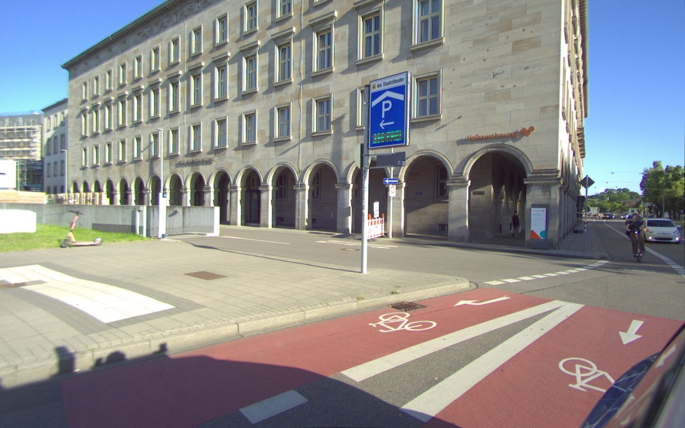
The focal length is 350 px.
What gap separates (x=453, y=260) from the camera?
11.5 m

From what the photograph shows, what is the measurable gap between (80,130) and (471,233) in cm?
5046

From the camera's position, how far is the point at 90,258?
9.64 meters

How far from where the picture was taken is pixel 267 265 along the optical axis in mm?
8663

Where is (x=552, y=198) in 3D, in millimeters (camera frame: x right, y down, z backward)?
(9437, -475, -15612)

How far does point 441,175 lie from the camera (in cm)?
2722

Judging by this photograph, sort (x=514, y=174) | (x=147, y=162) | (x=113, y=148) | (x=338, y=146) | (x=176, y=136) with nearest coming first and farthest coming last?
(x=338, y=146) < (x=514, y=174) < (x=176, y=136) < (x=147, y=162) < (x=113, y=148)

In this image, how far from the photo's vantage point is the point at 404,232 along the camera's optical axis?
20023mm

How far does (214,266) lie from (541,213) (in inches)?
547

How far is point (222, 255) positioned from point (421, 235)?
12635 millimetres

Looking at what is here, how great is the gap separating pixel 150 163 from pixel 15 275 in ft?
104

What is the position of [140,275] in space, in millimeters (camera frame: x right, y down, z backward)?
(-3991, 1266, -7154)

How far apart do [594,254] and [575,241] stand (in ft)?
18.6

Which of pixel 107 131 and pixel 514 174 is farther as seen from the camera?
pixel 107 131

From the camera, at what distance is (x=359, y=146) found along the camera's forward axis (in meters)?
8.14

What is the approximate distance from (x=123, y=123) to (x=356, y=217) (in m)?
30.0

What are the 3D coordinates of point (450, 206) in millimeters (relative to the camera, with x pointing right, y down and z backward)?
(5778, -152, -18174)

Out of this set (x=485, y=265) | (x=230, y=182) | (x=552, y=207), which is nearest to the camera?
(x=485, y=265)

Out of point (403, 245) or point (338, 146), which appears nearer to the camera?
point (403, 245)

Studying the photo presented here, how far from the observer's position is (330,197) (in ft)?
88.5

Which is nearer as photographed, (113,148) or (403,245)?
(403,245)

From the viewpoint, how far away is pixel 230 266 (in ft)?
27.3

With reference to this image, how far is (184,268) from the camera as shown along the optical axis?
7.96 metres
